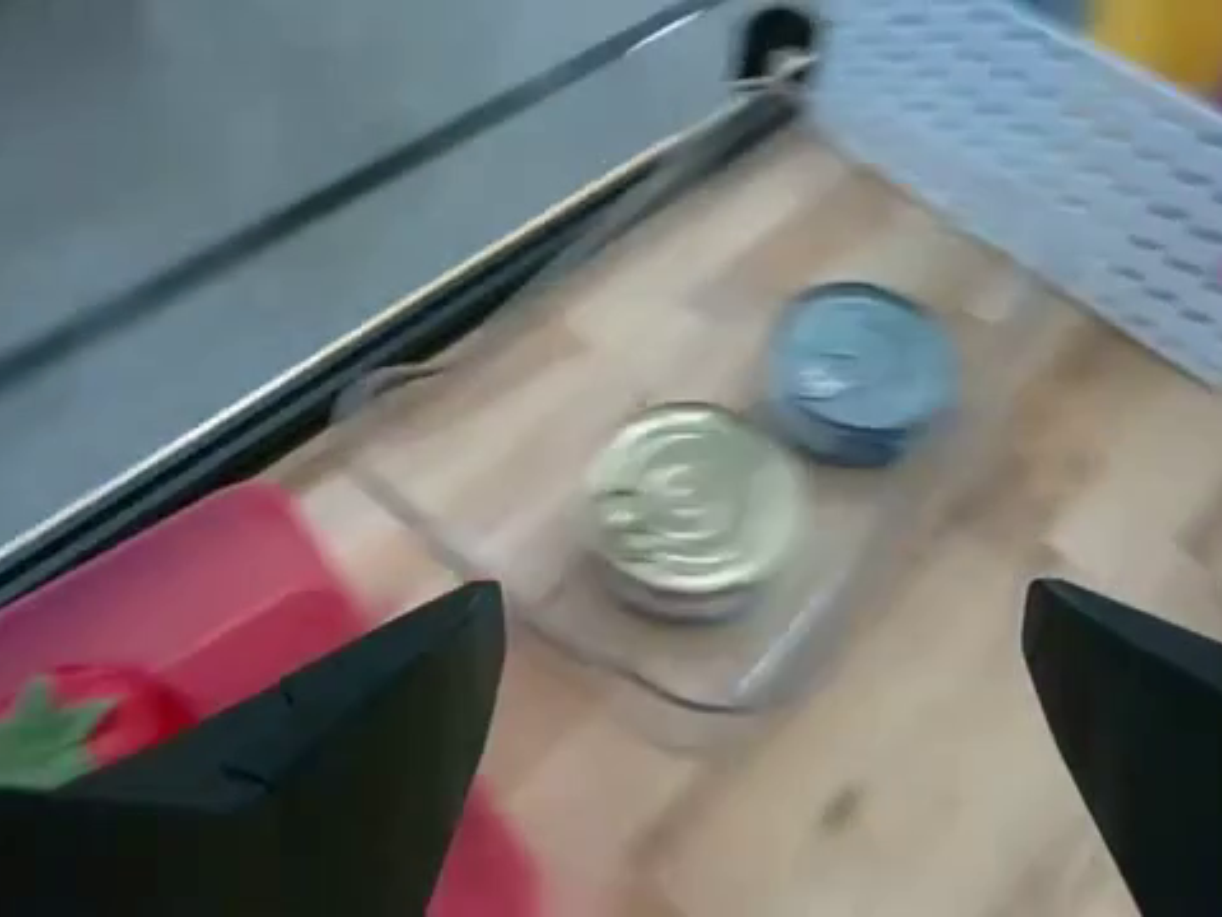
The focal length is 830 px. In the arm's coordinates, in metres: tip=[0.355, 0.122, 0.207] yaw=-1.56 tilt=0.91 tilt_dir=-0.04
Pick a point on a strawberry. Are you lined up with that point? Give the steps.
Strawberry: at (29, 734)
Where the gripper would land, going straight down: (686, 844)
Offset right in the image ≈ -0.201 m
Offset up in the image ≈ 0.020 m
Image right, in the arm's axes = (cos(yaw), sin(yaw)) = (cos(-1.56), sin(-1.56)) = (0.011, -1.000)
Image up, in the arm's axes = (-sin(yaw), cos(yaw)) = (1.000, 0.011)
Move = offset right × image right + offset up × image up = -0.201 × (0.011, -1.000) + 0.020 × (1.000, 0.011) = (0.018, 0.201) m
New position = tip + move = (0.355, 0.122) + (0.018, 0.201) = (0.373, 0.323) m
Distance to move = √(0.018² + 0.201²) = 0.202 m
Lined up (within 0.02 m)? 0.202 ≥ 0.02, so no
